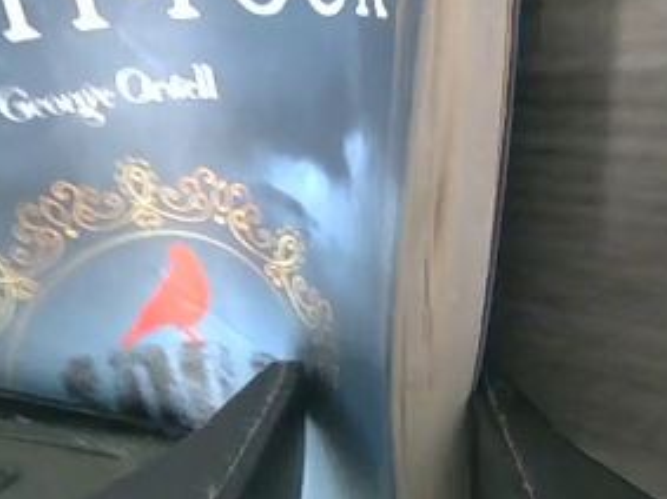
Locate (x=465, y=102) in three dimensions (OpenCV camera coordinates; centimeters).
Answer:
(1.7, -1.9, 11.9)

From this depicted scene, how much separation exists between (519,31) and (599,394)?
0.054 m

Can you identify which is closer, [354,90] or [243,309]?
[354,90]

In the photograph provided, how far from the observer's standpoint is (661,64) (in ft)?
0.378

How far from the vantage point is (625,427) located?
13.2cm

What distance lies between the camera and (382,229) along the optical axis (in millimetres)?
126

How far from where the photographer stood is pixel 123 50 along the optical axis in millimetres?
135

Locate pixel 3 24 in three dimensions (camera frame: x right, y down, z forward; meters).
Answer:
(-0.047, -0.032, 0.135)

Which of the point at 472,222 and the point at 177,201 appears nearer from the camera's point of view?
the point at 472,222

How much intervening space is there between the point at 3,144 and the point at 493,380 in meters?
0.082

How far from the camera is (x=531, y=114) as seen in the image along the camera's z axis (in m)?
0.131

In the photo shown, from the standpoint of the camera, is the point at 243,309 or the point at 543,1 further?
the point at 243,309

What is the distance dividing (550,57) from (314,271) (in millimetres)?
46

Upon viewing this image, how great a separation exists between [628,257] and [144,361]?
0.267ft

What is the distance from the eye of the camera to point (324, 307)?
13.8cm

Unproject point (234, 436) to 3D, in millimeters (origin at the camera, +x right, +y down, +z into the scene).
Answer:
(-11, 22, 108)

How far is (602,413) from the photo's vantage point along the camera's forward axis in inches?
5.27

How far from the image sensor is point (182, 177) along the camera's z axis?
0.142 m

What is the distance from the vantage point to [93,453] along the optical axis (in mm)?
163

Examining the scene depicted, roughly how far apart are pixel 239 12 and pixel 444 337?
0.053 metres
